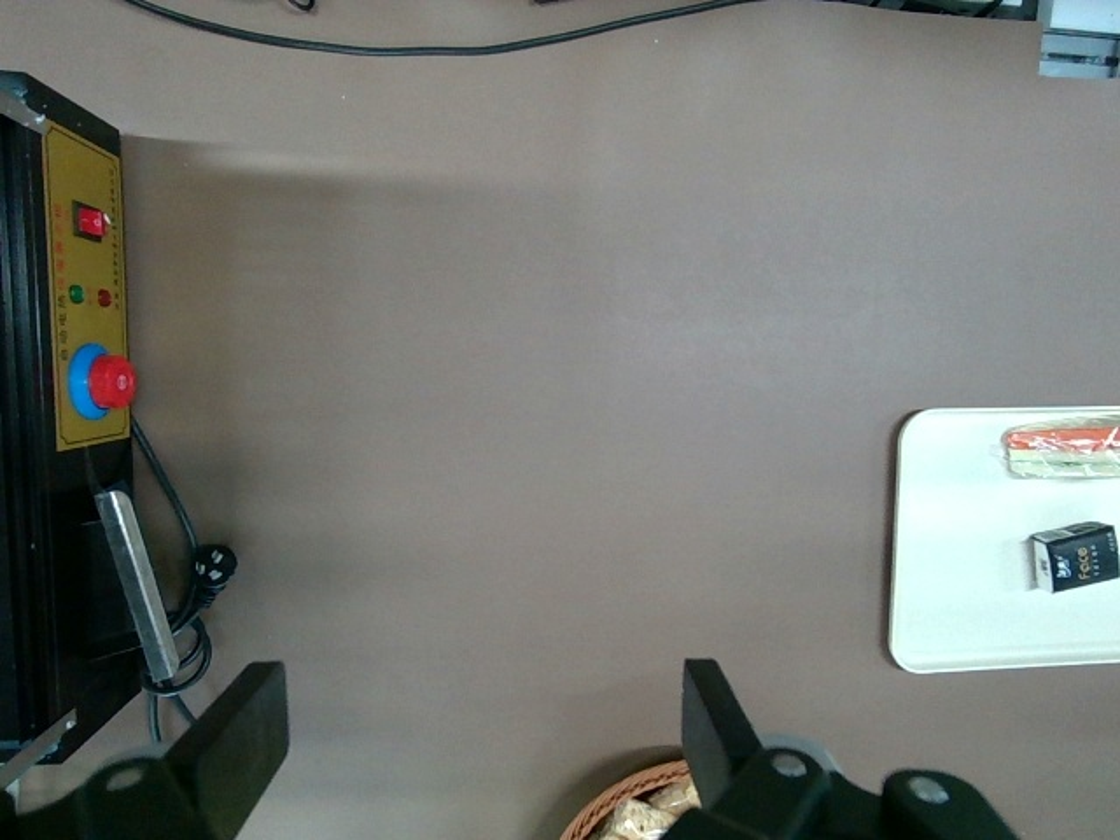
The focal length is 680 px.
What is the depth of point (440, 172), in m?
0.565
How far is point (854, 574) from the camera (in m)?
0.651
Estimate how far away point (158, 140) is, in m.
0.538
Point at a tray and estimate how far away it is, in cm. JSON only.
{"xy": [970, 611], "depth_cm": 66.1}
